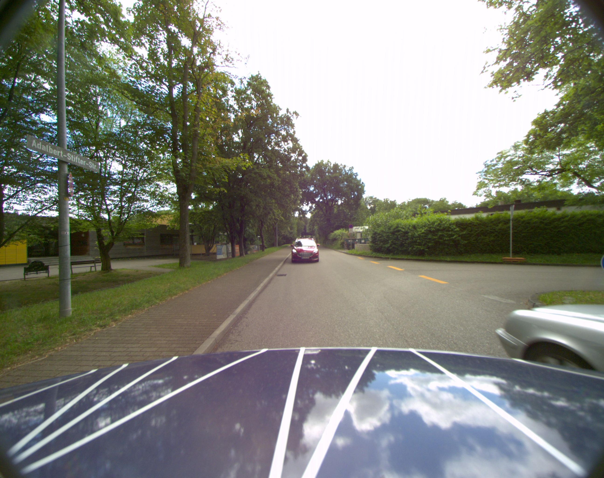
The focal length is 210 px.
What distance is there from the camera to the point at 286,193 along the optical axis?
17875 mm

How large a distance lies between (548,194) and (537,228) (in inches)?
498

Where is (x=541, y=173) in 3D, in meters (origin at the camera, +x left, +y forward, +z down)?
(-18.79, 16.73, -5.37)

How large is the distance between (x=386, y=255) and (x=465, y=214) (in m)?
11.7

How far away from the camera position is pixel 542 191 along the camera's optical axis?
18.6 metres

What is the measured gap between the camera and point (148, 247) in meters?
25.3

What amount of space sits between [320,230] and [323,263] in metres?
33.9

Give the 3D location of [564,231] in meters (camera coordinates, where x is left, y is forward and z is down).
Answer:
(-13.70, 11.14, -0.53)

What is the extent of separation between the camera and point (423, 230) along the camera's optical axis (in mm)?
14238

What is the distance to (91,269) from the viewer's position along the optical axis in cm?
1509

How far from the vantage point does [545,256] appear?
11.5 meters

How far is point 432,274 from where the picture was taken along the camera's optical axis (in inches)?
363

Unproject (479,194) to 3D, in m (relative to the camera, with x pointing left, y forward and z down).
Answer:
(-16.76, 20.20, -4.45)

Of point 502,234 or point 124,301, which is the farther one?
point 502,234

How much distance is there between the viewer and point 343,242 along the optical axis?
28.8m

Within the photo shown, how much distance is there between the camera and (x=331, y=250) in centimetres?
2870

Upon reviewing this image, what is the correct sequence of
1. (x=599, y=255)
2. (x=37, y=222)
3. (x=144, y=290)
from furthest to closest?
(x=599, y=255) → (x=37, y=222) → (x=144, y=290)

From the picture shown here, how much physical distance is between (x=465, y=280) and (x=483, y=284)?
0.78m

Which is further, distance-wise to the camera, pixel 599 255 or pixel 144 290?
pixel 599 255

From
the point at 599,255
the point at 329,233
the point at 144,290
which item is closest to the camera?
the point at 144,290

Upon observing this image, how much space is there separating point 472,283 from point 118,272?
20501 millimetres

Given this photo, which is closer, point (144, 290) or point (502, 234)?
point (144, 290)

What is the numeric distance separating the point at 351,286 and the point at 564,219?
12.9 m
